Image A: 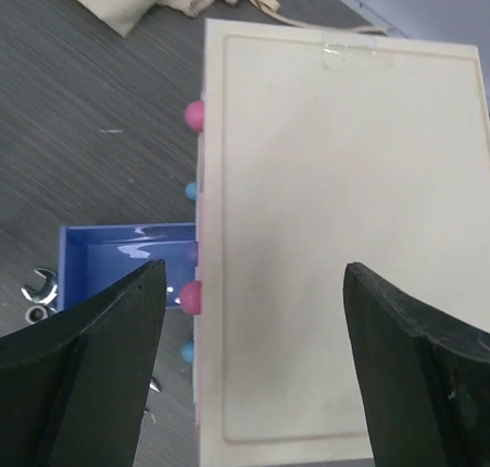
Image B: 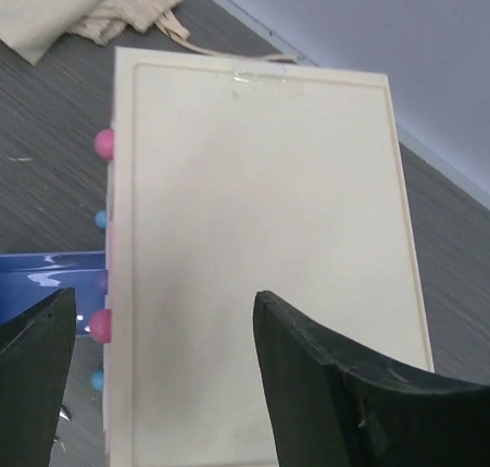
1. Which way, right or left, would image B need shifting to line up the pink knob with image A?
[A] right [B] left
[A]
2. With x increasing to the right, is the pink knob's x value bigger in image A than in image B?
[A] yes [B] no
[A]
